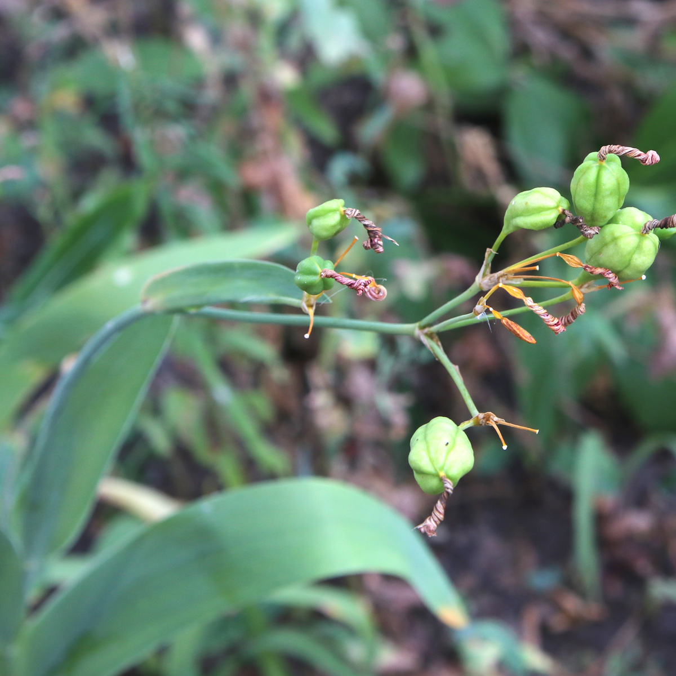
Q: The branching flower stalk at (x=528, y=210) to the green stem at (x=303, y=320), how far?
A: About 0.073 m.
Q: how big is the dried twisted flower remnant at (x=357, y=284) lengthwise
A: 0.020 m, roughly.
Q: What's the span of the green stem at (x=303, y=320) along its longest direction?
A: I'd say 0.069 m.
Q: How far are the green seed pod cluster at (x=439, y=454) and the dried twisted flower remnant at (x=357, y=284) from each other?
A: approx 0.054 m
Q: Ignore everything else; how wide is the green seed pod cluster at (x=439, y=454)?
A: I'd say 0.017 m.
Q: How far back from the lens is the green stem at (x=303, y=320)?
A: Estimated at 0.255 m.
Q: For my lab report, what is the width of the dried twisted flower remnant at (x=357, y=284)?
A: Probably around 0.005 m.
